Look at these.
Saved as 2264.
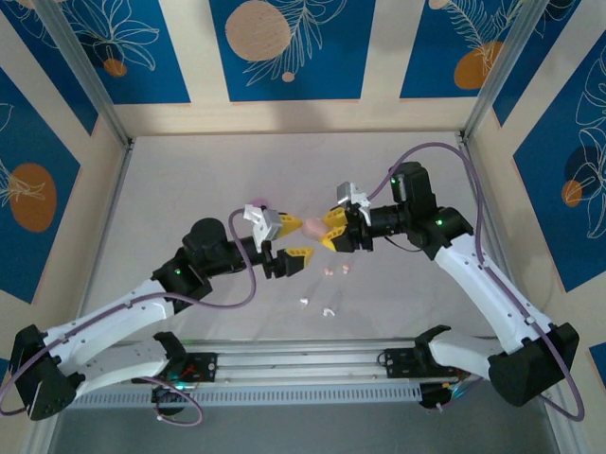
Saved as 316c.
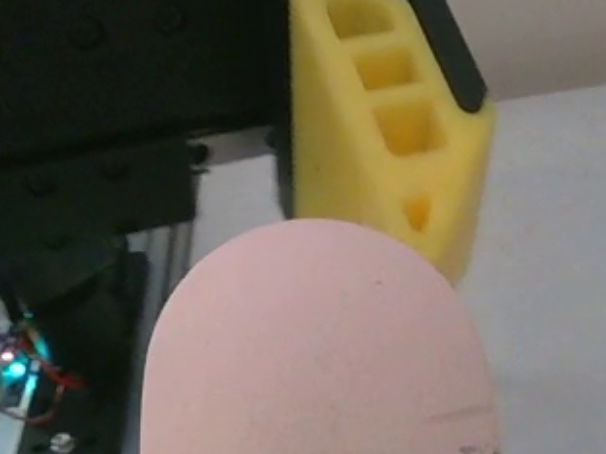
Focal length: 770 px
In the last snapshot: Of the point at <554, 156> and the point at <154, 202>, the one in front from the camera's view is the point at <154, 202>.
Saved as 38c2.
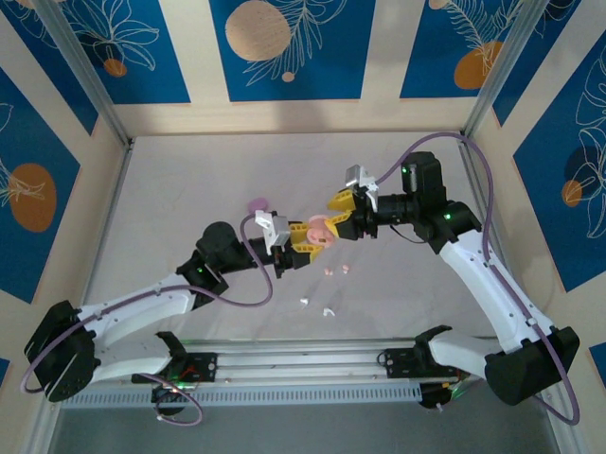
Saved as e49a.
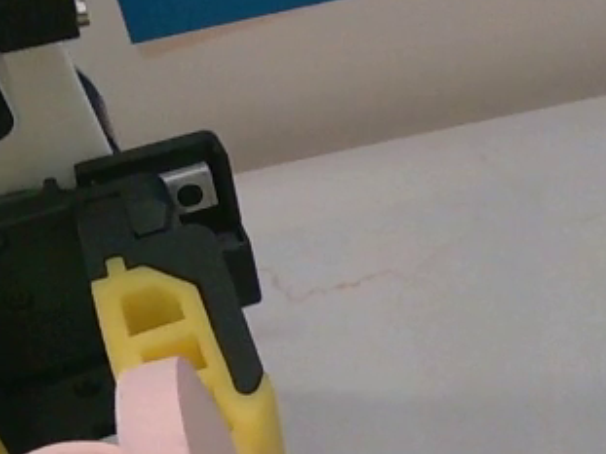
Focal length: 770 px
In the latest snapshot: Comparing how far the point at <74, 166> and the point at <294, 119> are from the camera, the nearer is the point at <74, 166>.
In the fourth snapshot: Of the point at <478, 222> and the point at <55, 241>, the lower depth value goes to the point at <55, 241>.
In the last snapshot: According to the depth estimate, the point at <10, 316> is 0.17 m from the camera.
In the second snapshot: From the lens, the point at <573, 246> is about 0.56 m away.
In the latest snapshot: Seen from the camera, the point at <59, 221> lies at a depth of 0.17 m.
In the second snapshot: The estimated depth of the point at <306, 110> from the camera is 0.14 m.
